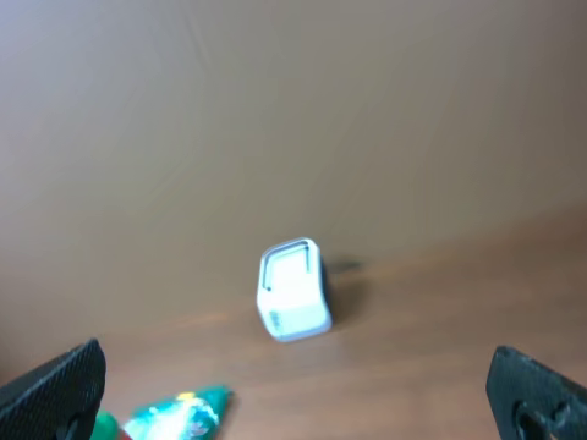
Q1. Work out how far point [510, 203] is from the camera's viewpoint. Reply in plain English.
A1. Somewhere near 57.4 cm.

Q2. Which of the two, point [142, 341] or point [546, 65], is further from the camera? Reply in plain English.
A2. Farther: point [142, 341]

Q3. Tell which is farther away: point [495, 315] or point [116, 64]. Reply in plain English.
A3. Point [116, 64], I'd say.

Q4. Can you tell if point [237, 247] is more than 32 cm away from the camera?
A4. yes

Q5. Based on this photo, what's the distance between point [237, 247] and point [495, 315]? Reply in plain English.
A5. Around 41.5 cm.

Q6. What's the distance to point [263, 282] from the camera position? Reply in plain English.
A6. Estimated at 56.5 cm.

